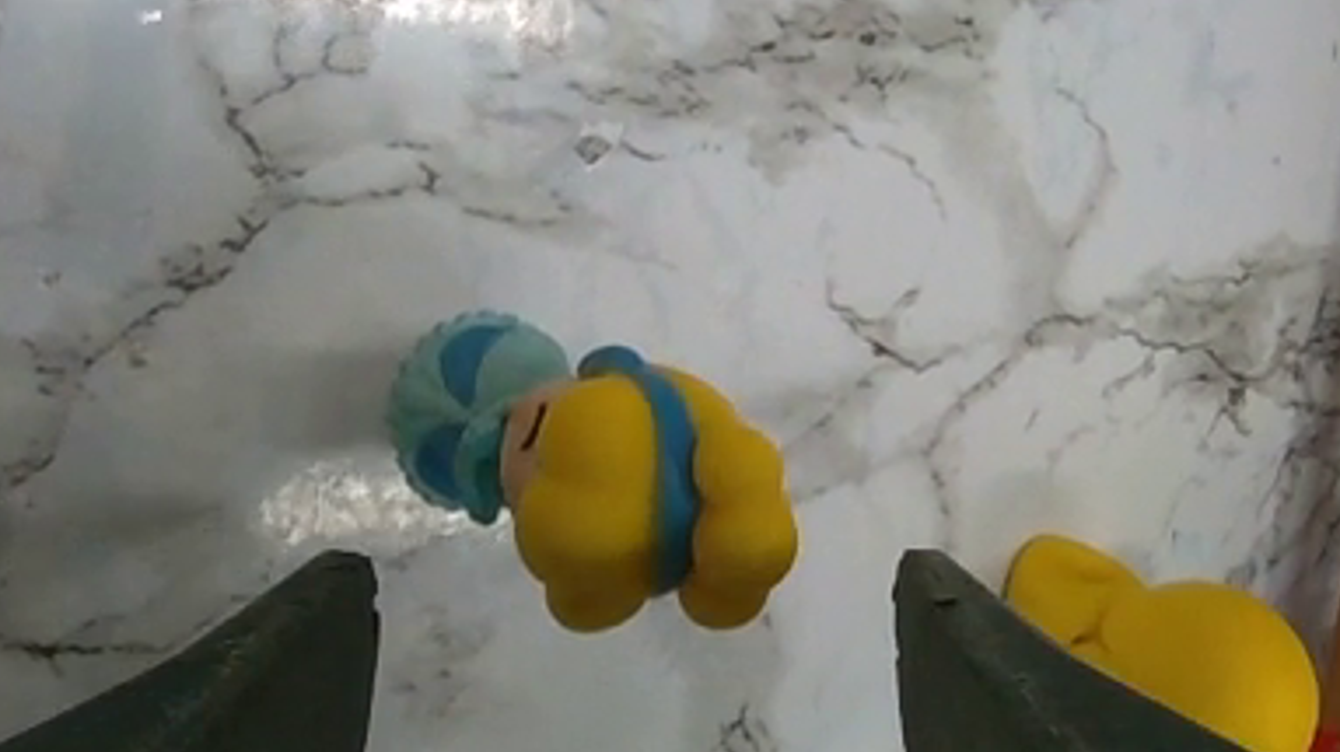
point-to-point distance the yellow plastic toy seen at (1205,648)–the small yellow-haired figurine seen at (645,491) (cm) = 12.8
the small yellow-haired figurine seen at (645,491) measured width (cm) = 2.6
